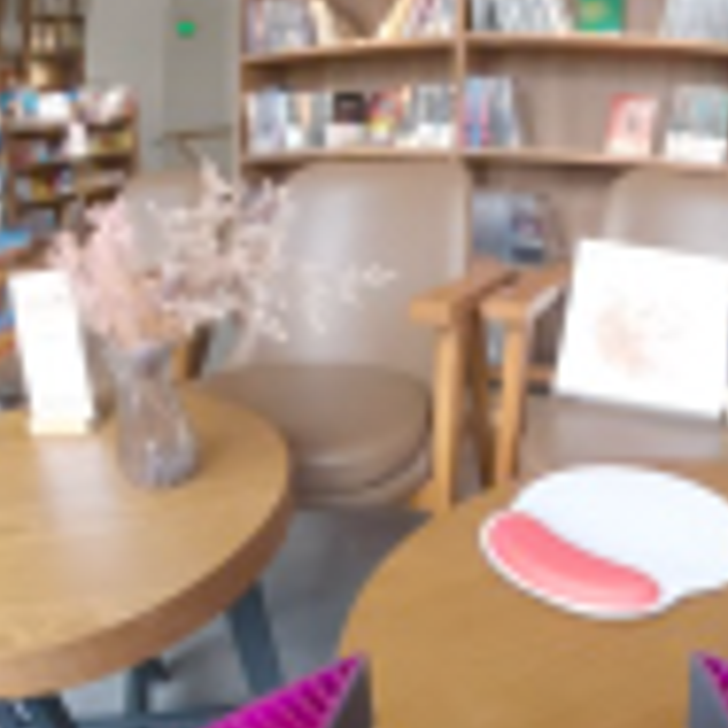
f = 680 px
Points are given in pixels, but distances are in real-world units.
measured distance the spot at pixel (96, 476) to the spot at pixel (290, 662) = 0.62 m
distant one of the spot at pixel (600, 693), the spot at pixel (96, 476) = the spot at pixel (96, 476)
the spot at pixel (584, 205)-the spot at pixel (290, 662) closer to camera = the spot at pixel (290, 662)
